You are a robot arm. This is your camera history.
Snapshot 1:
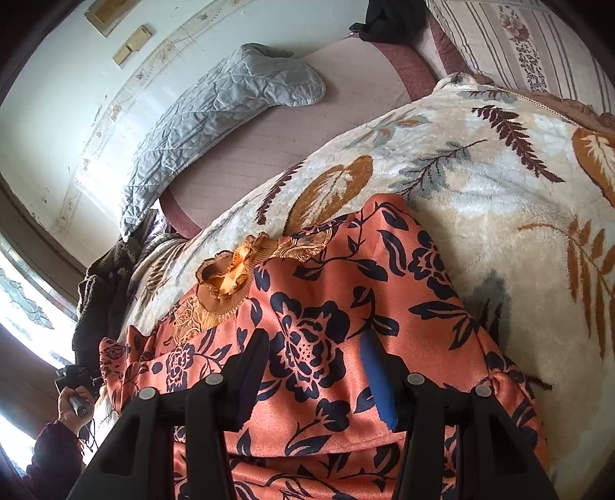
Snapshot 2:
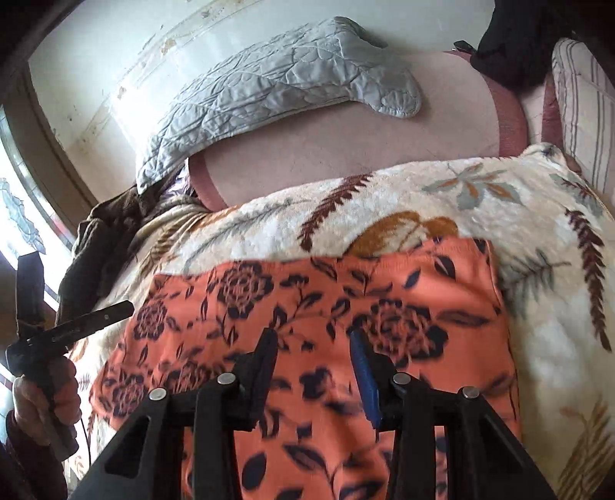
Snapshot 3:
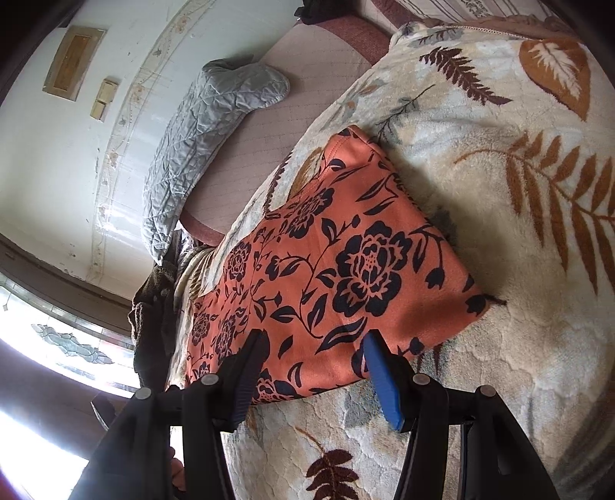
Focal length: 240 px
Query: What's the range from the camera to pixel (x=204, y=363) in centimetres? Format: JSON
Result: {"estimate_cm": 34.7}
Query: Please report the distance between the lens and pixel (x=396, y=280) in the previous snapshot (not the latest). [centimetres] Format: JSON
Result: {"estimate_cm": 21.2}
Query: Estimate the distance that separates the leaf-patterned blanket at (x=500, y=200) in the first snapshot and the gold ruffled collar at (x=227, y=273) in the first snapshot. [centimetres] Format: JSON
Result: {"estimate_cm": 31.7}
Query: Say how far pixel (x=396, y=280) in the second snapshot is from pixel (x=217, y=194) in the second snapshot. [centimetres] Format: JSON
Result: {"estimate_cm": 46.4}
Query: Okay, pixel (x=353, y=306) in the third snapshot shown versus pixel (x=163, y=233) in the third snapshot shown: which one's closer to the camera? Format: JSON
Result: {"estimate": "pixel (x=353, y=306) in the third snapshot shown"}
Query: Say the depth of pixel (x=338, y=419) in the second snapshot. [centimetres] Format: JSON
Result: {"estimate_cm": 13.6}
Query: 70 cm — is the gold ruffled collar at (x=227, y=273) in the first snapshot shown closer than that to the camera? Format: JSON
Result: {"estimate": true}
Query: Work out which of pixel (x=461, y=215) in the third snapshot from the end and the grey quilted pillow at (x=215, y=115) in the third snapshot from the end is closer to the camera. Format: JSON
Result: {"estimate": "pixel (x=461, y=215) in the third snapshot from the end"}
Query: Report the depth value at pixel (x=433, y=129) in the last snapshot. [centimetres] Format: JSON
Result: {"estimate_cm": 17.3}
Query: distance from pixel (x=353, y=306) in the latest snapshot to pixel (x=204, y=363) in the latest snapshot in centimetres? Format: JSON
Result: {"estimate_cm": 30.7}
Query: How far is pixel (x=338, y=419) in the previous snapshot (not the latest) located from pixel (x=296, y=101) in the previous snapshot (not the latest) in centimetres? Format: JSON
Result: {"estimate_cm": 41.4}
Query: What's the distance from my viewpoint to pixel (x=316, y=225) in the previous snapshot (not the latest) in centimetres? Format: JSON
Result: {"estimate_cm": 32.5}
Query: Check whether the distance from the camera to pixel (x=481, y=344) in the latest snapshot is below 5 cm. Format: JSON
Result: {"estimate": false}
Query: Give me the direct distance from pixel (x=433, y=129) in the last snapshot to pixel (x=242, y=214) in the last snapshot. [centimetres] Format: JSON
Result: {"estimate_cm": 47.2}
